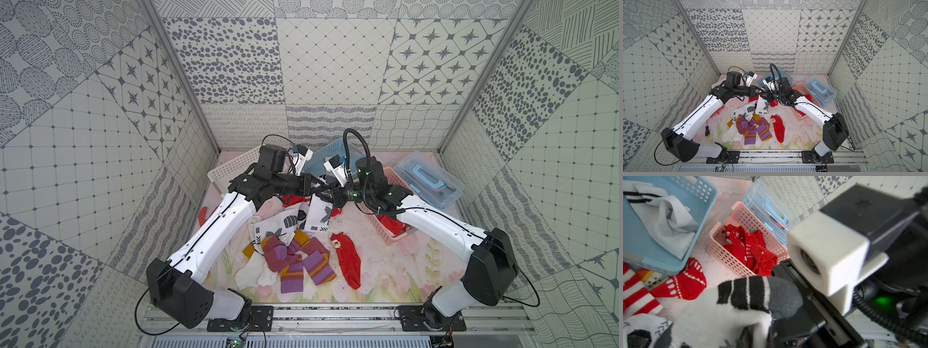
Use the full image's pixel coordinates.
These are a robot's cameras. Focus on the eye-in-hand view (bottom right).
1. In the wrist view, how should the gripper be shifted to sit in line with the blue basket at 705,192, in centimeters?
left: 17.8, then up: 10.9
2. Quick sanity check: is the pink basket at 728,261 closer than 80 cm to the end effector tips? Write 1 for yes and 0 for no.
1
3. How far forward along the tool axis does the blue basket at 705,192 sit relative to the gripper's fingertips, in centimeters? Leave out the unit.
39.5
